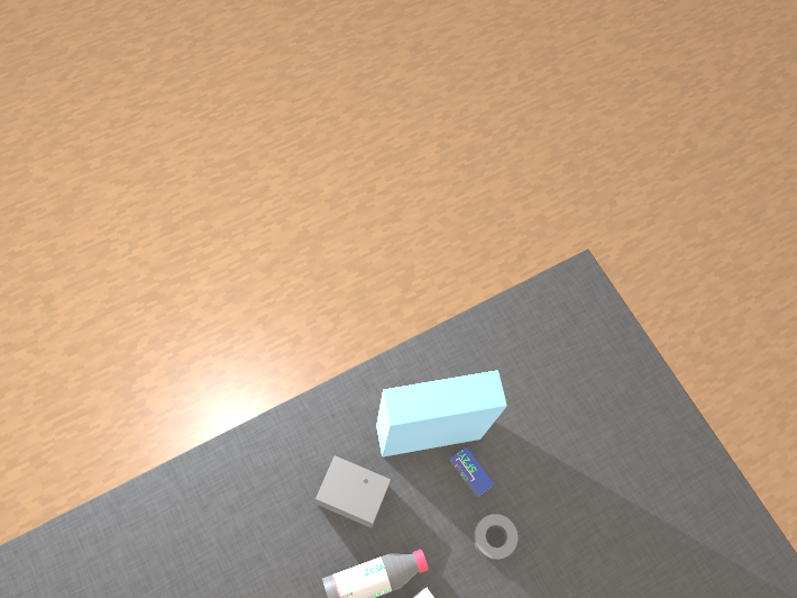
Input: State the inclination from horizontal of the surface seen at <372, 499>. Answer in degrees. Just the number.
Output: 0
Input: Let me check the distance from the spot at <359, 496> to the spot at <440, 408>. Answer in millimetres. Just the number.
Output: 205
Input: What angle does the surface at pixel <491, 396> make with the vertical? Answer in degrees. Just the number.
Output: 90
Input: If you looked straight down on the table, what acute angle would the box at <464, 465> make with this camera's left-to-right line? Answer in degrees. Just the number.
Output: 54
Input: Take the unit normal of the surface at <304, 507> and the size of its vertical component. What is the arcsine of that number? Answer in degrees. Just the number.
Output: 90
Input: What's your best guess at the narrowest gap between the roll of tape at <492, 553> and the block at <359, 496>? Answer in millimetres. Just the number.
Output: 142
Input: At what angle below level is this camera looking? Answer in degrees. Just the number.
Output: 68
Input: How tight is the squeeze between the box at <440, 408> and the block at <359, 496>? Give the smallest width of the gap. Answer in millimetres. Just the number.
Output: 35
